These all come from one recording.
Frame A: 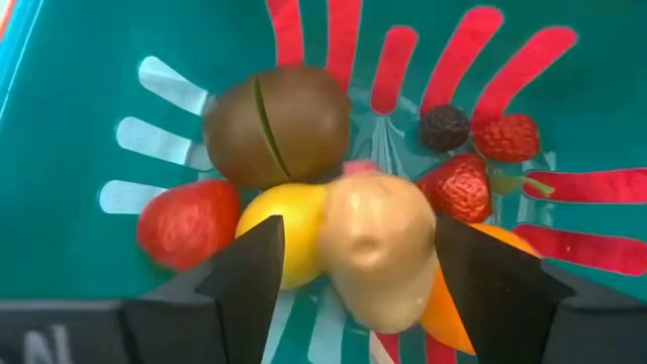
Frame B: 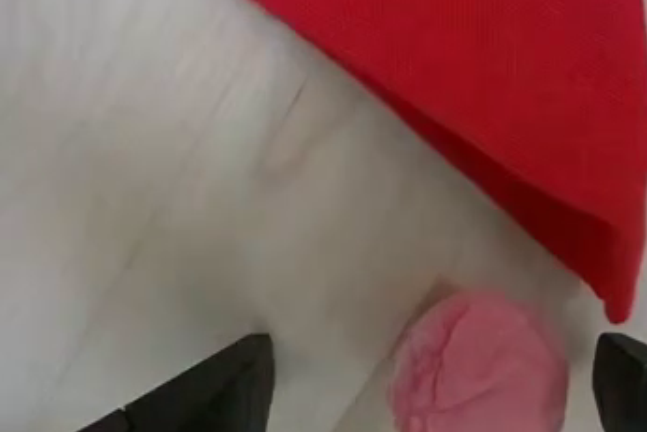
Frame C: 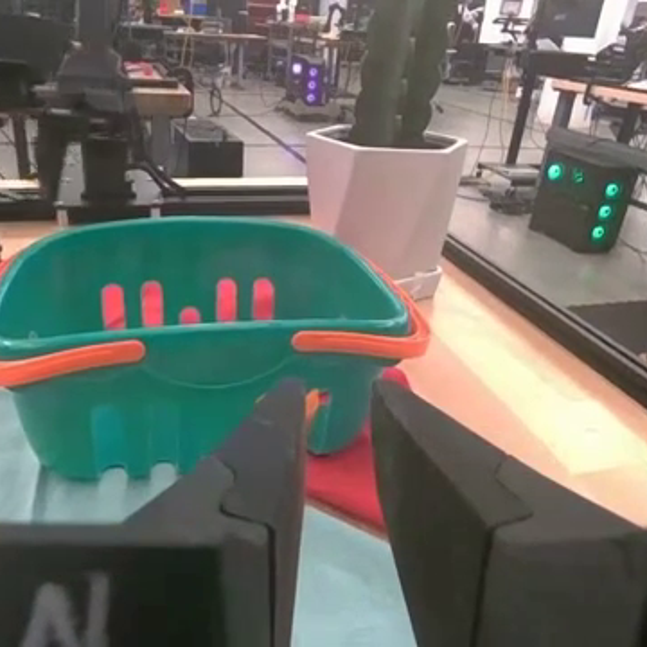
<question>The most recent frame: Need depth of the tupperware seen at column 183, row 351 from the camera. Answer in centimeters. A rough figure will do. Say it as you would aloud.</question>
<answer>twenty-six centimetres</answer>
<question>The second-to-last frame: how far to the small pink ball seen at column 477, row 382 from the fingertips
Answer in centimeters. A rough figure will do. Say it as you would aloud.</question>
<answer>two centimetres</answer>
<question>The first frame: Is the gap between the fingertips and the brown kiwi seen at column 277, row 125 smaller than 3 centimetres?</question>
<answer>no</answer>
